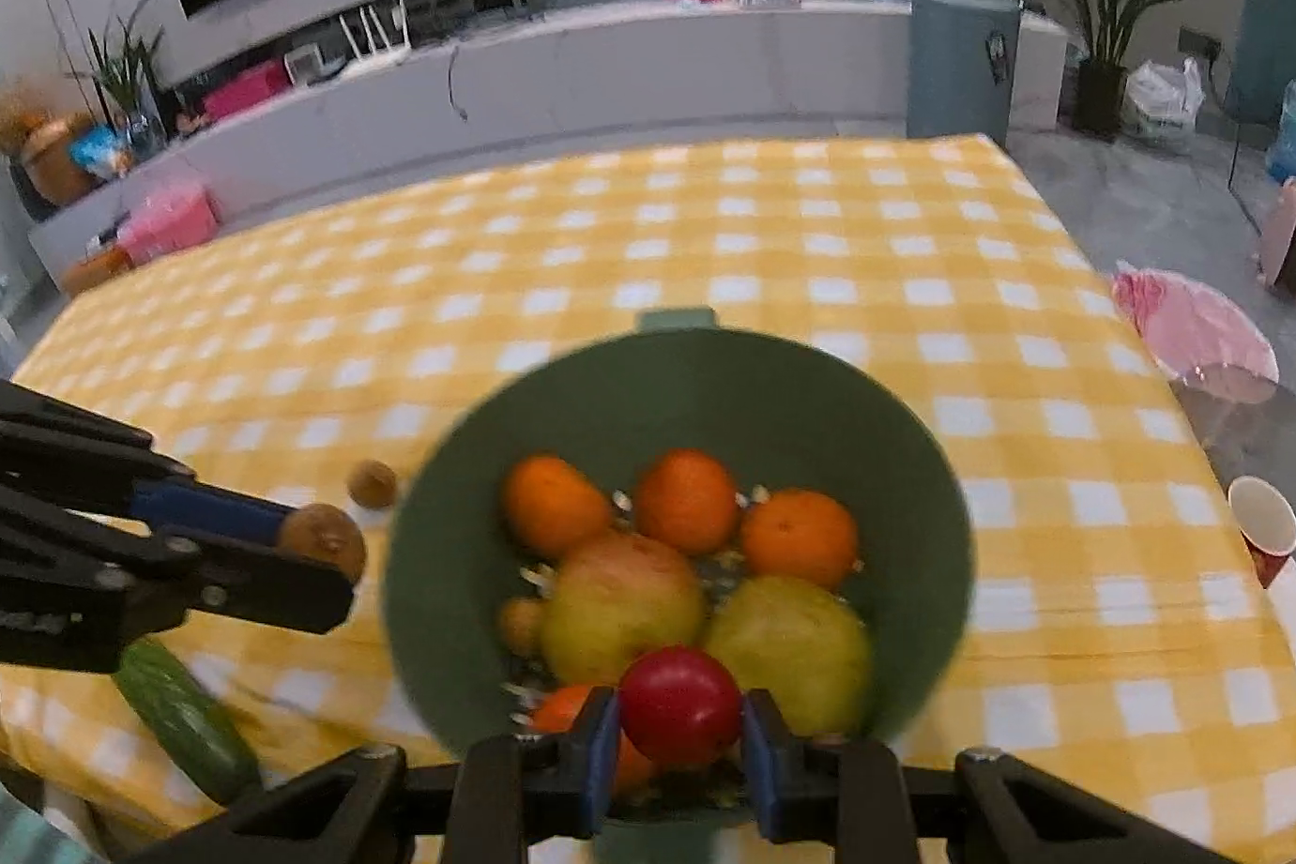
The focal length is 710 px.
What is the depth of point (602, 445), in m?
0.302
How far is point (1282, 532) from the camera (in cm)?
43.0
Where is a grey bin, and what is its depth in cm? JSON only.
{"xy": [966, 32], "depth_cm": 110.8}
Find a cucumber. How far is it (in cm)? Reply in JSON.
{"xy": [184, 718], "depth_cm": 24.7}
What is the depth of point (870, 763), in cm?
9.3
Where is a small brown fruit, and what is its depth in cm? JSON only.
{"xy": [319, 531], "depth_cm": 16.5}
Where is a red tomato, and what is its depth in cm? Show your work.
Pixel: (679, 701)
Opposite edges: (680, 647), (680, 768)
Size in pixels = 768 - 647 = 121 px
Actual size ≈ 2.5 cm
Depth = focal length * actual size / size in pixels = 710 * 2.5 / 121 = 14.7 cm
